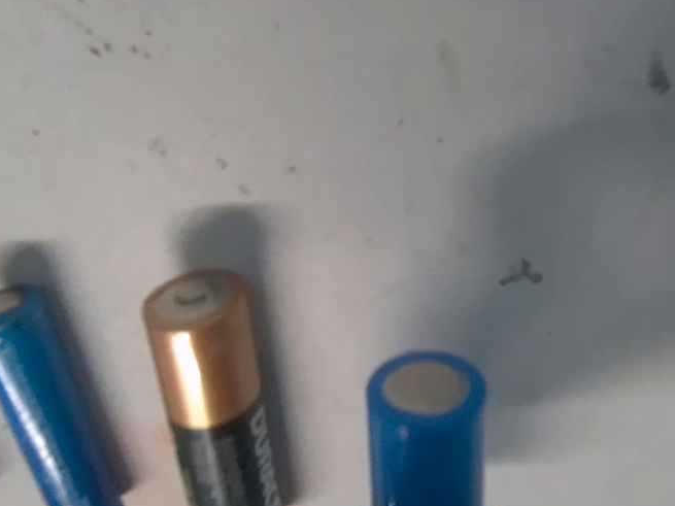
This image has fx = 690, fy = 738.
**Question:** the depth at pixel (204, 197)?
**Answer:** Approximately 0.101 m.

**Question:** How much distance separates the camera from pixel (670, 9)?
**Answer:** Approximately 0.078 m.

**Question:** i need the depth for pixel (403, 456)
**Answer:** Approximately 0.082 m.

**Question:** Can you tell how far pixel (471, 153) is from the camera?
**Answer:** Approximately 0.091 m.

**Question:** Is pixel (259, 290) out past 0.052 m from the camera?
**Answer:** Yes.

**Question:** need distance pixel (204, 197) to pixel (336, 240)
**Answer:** Approximately 0.020 m.

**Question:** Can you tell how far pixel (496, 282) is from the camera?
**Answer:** Approximately 0.101 m.

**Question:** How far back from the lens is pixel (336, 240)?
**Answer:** Approximately 0.101 m.

